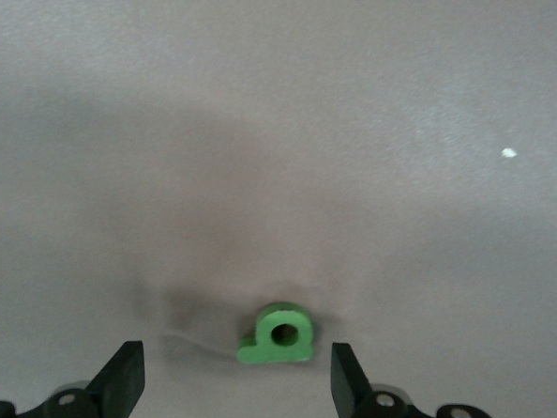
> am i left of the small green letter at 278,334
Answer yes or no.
Yes.
